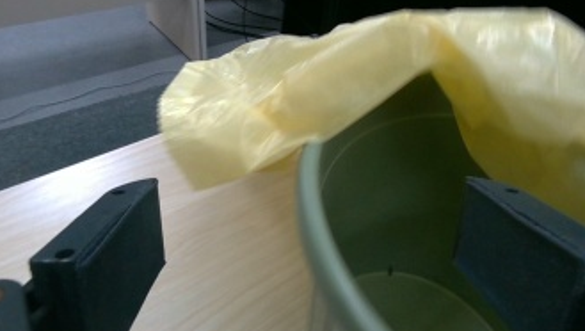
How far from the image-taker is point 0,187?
113.8cm

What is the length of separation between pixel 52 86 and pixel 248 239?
155.6 cm

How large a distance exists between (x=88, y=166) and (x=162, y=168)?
0.080m

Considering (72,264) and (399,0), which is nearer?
(72,264)

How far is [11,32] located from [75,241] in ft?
7.487

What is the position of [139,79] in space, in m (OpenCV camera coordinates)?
(-0.662, -0.373, 1.645)

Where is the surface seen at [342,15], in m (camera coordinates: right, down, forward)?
(0.197, -0.598, 1.549)

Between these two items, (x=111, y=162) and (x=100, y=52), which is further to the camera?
(x=100, y=52)

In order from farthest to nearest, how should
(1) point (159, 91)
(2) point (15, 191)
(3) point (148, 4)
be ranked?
(3) point (148, 4)
(1) point (159, 91)
(2) point (15, 191)

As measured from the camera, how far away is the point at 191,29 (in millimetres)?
1664

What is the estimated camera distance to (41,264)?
5.9cm

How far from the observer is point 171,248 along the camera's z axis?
0.346 m

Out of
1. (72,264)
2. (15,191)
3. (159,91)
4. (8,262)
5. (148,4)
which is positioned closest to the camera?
(72,264)

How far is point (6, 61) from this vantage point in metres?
1.631

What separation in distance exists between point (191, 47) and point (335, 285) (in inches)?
69.85

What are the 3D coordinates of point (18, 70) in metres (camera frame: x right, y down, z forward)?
(-1.165, -0.405, 1.591)

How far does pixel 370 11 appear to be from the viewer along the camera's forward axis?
149.6 cm

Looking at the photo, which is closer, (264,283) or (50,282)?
(50,282)

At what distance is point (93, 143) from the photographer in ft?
4.359

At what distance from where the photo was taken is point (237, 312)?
311mm

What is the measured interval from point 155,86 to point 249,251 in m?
1.442

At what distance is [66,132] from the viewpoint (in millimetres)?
1352

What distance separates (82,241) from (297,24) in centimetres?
173.5
